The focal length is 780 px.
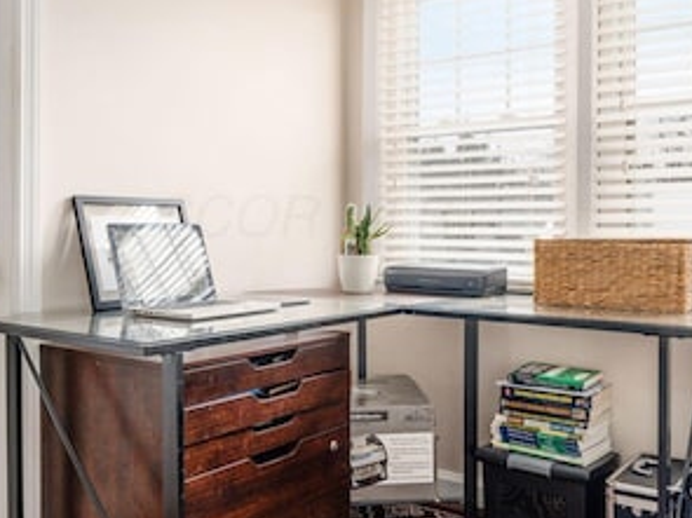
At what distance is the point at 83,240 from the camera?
7.18 ft

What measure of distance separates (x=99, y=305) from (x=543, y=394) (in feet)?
4.64

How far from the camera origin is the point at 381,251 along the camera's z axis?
3.29 m

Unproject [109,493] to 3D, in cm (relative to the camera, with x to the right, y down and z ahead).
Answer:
(-60, 58, 196)

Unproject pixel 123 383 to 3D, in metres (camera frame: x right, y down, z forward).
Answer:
(-0.55, 0.30, 1.90)

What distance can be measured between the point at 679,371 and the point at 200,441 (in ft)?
5.25

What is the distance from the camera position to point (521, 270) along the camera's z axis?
295cm

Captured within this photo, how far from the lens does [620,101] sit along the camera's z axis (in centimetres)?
270

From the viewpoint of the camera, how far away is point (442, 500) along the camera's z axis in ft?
10.0

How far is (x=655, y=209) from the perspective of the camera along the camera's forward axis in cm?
266

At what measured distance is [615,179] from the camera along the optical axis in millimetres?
2723

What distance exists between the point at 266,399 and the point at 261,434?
0.29 ft

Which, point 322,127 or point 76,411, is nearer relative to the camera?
point 76,411

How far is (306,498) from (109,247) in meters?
0.91

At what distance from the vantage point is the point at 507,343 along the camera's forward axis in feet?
9.64

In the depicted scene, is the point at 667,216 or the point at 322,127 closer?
the point at 667,216

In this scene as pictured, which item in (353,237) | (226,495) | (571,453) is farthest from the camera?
(353,237)

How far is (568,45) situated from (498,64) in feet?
0.92

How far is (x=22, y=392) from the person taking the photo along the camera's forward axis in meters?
2.09

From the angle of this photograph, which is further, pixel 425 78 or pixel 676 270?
pixel 425 78

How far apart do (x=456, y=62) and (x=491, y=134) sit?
0.33 metres

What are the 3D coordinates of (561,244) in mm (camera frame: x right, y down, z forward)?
(669, -49, 2483)

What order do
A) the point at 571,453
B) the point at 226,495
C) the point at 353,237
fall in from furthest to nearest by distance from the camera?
the point at 353,237, the point at 571,453, the point at 226,495
